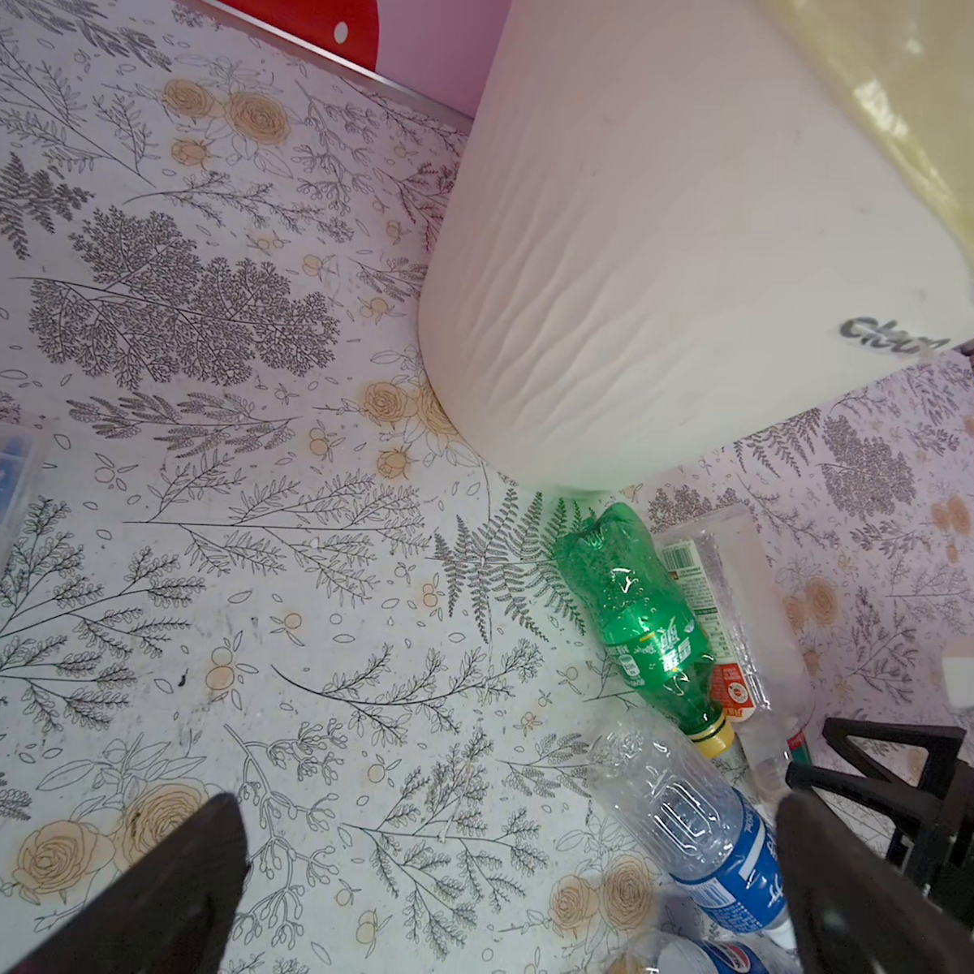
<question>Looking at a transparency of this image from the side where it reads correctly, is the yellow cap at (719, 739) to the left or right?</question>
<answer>right</answer>
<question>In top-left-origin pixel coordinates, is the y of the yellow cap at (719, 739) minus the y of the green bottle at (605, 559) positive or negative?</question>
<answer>positive</answer>
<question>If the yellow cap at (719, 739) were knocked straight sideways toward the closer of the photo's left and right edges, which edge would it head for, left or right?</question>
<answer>right</answer>
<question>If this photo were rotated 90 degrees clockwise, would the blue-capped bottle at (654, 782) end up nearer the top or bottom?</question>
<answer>bottom</answer>
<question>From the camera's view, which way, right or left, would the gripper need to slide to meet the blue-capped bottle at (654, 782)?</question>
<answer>right</answer>
